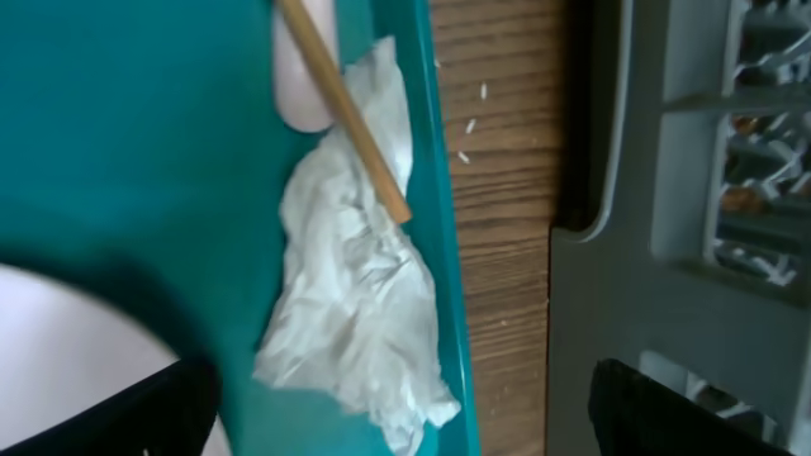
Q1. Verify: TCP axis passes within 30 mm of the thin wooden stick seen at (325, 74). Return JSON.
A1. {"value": false}

